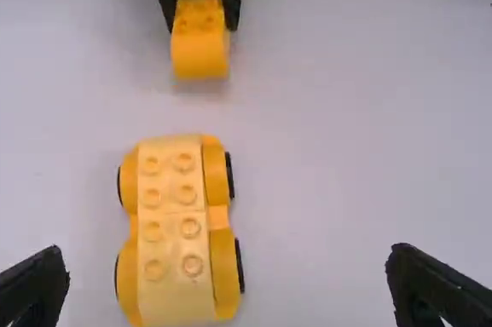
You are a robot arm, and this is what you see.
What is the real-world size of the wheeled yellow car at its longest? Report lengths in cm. 9.0
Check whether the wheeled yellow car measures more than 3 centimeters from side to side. Yes
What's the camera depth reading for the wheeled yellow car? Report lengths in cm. 15.0
